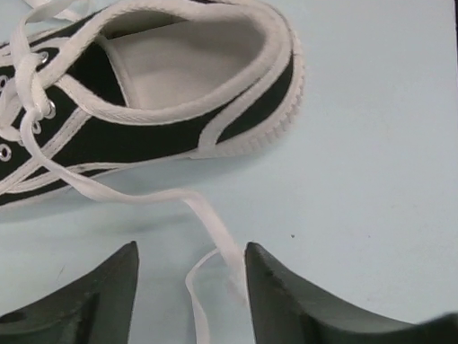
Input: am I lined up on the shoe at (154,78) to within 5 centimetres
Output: Yes
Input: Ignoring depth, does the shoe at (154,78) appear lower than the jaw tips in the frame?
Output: No
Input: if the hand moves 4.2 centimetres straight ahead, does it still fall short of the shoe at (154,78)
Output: Yes
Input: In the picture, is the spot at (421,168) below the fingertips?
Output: No
